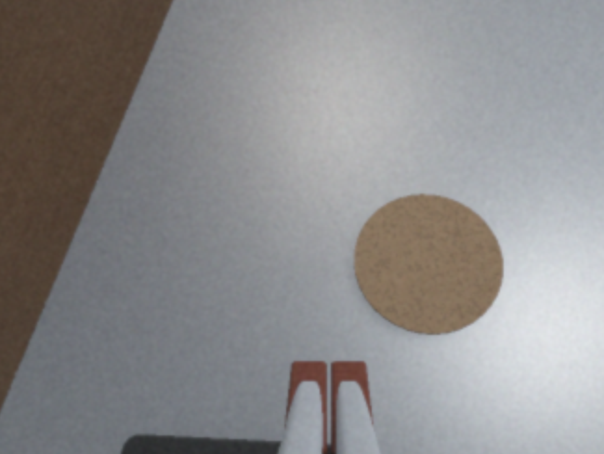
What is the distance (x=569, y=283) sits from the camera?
346 mm

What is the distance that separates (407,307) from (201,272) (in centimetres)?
14.3

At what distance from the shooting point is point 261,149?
40.5cm

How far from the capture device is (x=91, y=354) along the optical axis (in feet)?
1.136

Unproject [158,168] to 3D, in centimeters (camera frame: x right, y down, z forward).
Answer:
(-10.8, -4.4, 40.3)

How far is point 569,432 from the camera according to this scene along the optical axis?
308mm

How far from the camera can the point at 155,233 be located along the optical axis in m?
0.380

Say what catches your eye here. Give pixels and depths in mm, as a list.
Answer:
- coaster (428, 265): 354 mm

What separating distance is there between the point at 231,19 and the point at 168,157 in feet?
0.475

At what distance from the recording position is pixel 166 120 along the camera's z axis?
422 mm

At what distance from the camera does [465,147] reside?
15.56 inches

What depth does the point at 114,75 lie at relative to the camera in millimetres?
1482

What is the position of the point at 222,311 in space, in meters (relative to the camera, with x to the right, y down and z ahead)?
(-0.054, 0.057, 0.353)

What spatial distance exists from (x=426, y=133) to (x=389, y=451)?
0.232 m
